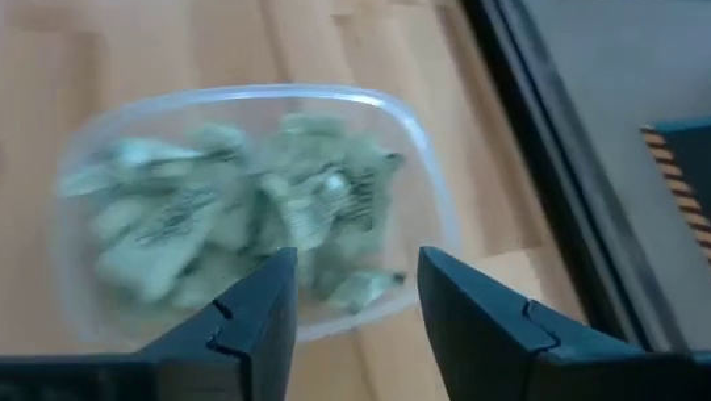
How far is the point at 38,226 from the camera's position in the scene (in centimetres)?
17.0

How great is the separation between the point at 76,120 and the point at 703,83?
2227 millimetres

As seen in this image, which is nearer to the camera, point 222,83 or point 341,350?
point 341,350

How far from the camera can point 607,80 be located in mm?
1597

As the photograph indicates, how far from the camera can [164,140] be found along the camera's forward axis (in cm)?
17.5

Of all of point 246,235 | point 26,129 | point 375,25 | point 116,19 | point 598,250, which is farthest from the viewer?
point 375,25

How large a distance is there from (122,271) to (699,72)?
2.28m

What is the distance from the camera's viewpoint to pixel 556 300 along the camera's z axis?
239 mm

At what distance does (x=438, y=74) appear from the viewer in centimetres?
27.2

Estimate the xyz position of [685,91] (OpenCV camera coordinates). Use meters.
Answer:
(1.268, -0.421, 1.719)

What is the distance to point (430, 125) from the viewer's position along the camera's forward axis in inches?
10.05

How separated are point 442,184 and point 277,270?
168 mm

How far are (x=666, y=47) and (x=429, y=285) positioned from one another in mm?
2209

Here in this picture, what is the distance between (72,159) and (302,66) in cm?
13.4

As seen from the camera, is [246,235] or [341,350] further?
[341,350]

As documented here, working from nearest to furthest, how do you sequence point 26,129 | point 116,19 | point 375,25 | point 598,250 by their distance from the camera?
point 26,129 < point 116,19 < point 598,250 < point 375,25

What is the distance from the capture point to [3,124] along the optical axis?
0.590 ft

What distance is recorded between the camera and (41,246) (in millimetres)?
168

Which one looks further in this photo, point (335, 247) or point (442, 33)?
point (442, 33)

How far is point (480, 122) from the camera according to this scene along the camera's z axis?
268 millimetres

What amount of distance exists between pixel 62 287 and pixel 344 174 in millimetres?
126

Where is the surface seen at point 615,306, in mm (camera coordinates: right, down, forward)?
(134, 55, 229)

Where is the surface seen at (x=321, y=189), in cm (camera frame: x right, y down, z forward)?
(-1.4, -0.4, 17.5)
